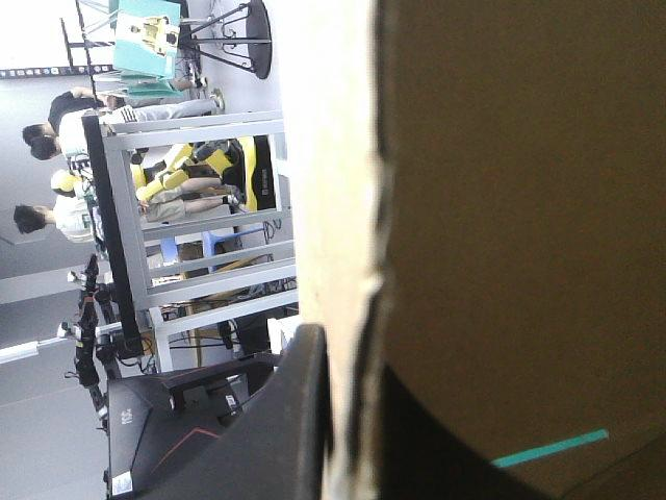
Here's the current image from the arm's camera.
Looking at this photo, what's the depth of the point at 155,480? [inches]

It's 77.4 inches away.

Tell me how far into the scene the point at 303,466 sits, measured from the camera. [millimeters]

Estimated at 65 millimeters.

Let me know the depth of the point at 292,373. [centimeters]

Close to 9.1 centimeters.

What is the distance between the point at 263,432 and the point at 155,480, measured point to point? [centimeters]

Straight line: 220.8 centimeters.

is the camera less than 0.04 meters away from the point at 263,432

No

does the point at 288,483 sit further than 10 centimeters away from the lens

No

